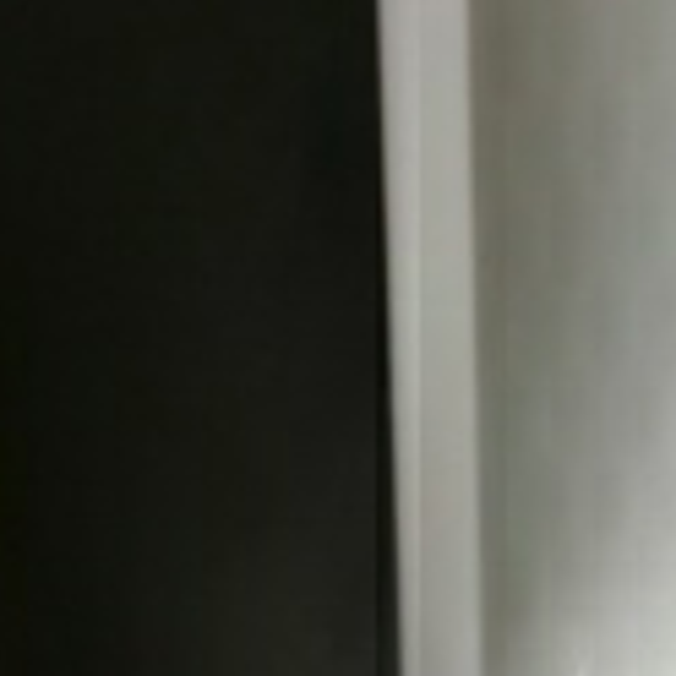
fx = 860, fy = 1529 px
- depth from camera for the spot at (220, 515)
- 10.7 cm.
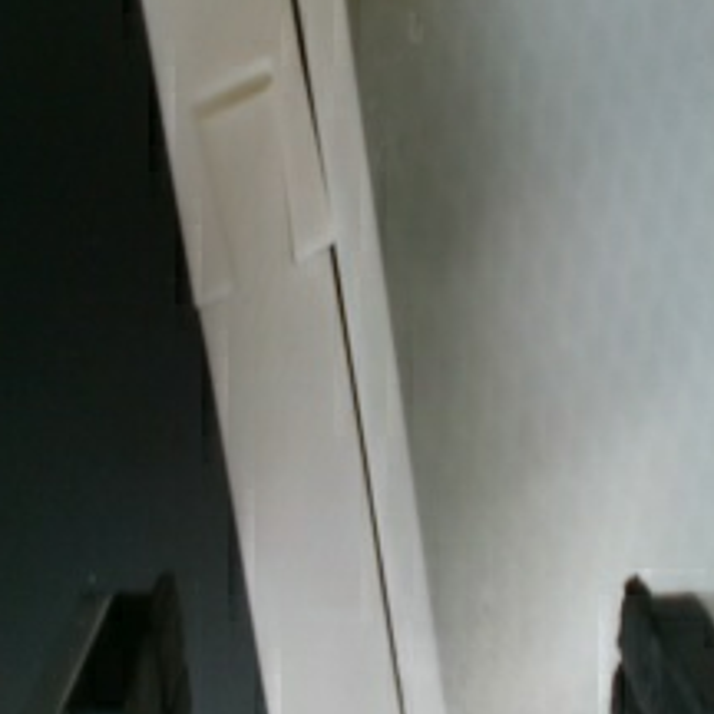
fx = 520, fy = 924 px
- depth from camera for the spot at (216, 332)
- 8.2 cm.
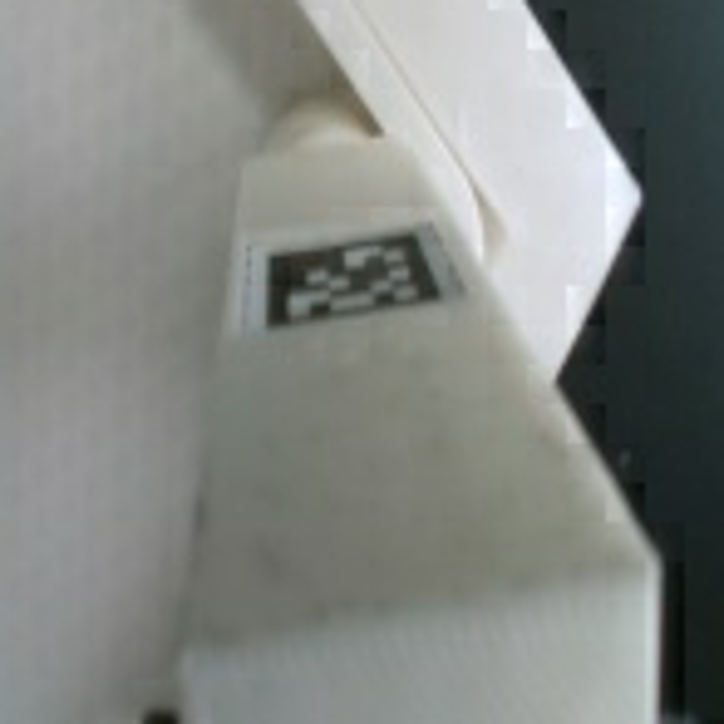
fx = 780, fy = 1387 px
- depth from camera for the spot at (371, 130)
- 16.1 cm.
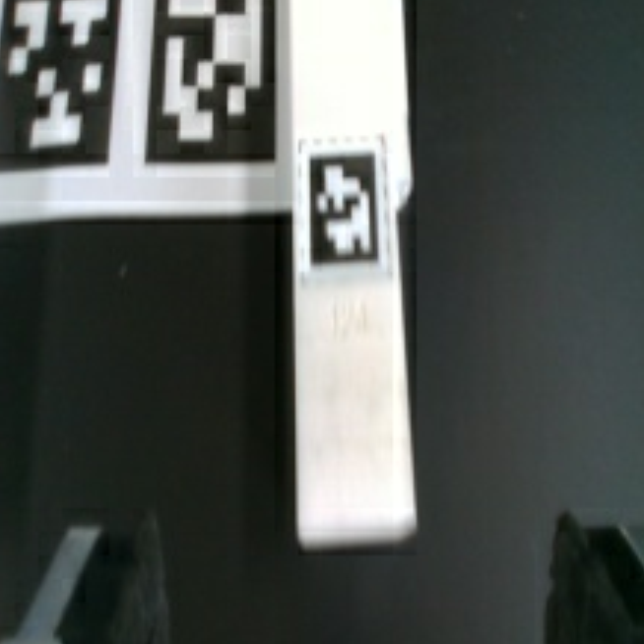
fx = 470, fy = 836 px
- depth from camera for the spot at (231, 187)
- 17.1 cm.
